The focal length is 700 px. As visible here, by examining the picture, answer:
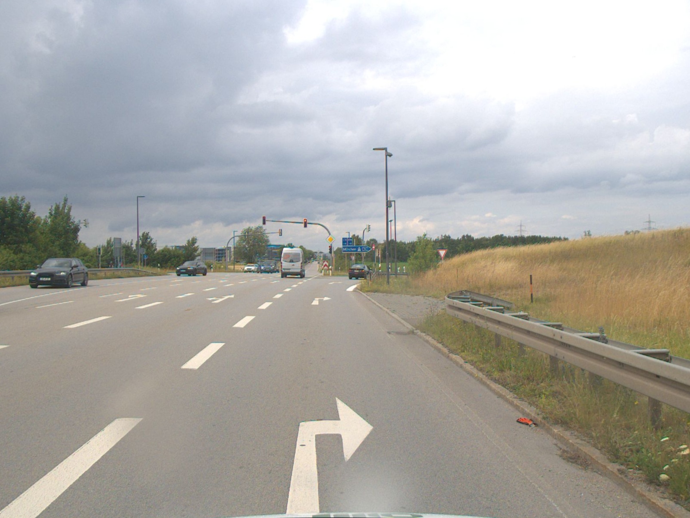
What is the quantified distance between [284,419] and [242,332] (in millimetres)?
8712

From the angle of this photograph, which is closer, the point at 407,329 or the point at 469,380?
the point at 469,380

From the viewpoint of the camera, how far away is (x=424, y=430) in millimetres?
6564

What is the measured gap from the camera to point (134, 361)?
1069 centimetres

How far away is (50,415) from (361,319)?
501 inches

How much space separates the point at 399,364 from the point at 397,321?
7.40 metres

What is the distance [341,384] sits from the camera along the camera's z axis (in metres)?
9.01

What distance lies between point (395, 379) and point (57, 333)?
8531 millimetres

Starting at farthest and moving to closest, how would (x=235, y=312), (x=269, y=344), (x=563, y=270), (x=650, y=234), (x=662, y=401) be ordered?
1. (x=650, y=234)
2. (x=563, y=270)
3. (x=235, y=312)
4. (x=269, y=344)
5. (x=662, y=401)

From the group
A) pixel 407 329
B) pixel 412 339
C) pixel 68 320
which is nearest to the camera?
pixel 412 339

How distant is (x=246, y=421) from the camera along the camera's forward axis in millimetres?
6835

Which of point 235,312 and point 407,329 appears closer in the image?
point 407,329

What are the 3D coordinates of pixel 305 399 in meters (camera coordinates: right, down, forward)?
(-0.46, 1.54, 7.99)

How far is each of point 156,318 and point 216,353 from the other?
7.43m

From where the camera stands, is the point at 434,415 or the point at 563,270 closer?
the point at 434,415

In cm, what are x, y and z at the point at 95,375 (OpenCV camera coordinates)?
(-338, 150, 936)

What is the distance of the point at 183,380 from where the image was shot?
30.0ft

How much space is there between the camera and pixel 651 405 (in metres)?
5.44

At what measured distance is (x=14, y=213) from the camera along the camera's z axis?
2001 inches

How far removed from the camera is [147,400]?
7.74 metres

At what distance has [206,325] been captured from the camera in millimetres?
17014

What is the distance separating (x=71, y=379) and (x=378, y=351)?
536 centimetres

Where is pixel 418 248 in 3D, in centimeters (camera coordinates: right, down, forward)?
(488, -65, 4649)
